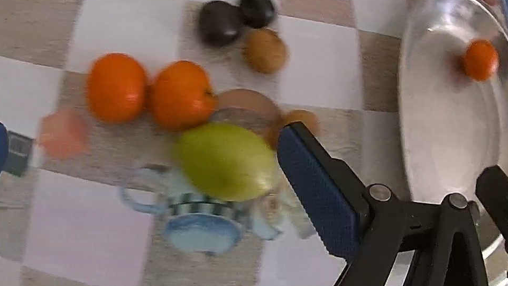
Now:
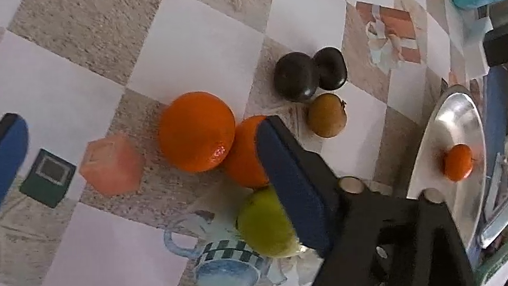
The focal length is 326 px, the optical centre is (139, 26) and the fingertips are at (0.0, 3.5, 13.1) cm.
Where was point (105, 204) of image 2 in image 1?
[62, 167]
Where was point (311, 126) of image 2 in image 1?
[255, 68]
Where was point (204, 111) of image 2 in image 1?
[113, 68]
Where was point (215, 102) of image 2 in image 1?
[122, 59]
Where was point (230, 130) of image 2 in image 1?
[139, 78]
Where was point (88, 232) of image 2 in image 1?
[53, 195]
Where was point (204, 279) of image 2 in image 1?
[176, 236]
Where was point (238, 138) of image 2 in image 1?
[157, 85]
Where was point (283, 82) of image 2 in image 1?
[204, 32]
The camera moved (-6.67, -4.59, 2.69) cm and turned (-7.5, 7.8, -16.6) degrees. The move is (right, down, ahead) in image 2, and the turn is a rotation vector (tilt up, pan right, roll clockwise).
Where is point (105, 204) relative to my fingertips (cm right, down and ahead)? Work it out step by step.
Match in image 1: (62, 167)
Lens distortion: large, but it has little effect on this depth
Without the rotation = (62, 167) rotated by (7.5, -7.8, 16.6) degrees = (-14, 91)
Disparity in x = -14 - 105 = -119 px
Pixels from centre = -14 - 139 = -153 px
Depth = (focal length · move right - pixels from centre · move ahead) / disparity = (326 · (-6.67) - (-153) · 2.69) / (-119) = (-2174.42 - (-411.57)) / (-119) = -1762.85 / (-119) = 14.8 cm
Right of the camera ≈ -1.8 cm
Down from the camera ≈ 9.0 cm
From the fingertips = (right, down, depth) - fingertips = (-1.8, 9.0, 14.8) - (0.0, 3.5, 13.1) = (-1.8, 5.5, 1.7) cm
Between the fingers? no
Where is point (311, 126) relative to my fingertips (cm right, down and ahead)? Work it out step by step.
Match in image 1: (255, 68)
Lens distortion: too large to triangulate
Estimated depth ≈ 16.8 cm
Right of the camera ≈ 10.2 cm
Down from the camera ≈ 5.9 cm
From the fingertips = (right, down, depth) - fingertips = (10.2, 5.9, 16.8) - (0.0, 3.5, 13.1) = (10.2, 2.4, 3.7) cm
Between the fingers? no
